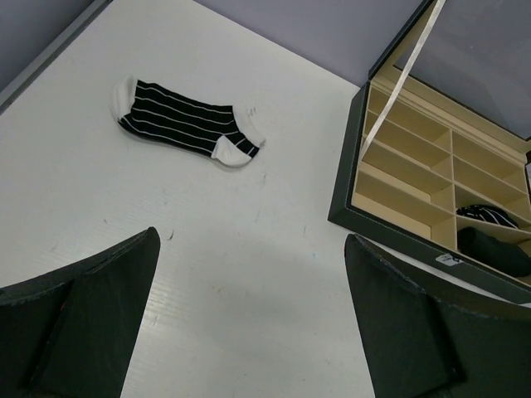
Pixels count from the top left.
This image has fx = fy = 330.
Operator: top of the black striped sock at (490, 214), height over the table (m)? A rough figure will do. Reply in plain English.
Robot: Measured up from the table, the highest point of the black striped sock at (490, 214) is at 0.05 m.
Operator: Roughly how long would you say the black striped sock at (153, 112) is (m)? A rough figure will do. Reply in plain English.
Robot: The true length of the black striped sock at (153, 112), not its pixel size, is 0.18 m.
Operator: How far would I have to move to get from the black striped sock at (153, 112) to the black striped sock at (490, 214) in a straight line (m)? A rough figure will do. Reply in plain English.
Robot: The distance from the black striped sock at (153, 112) to the black striped sock at (490, 214) is 0.50 m.
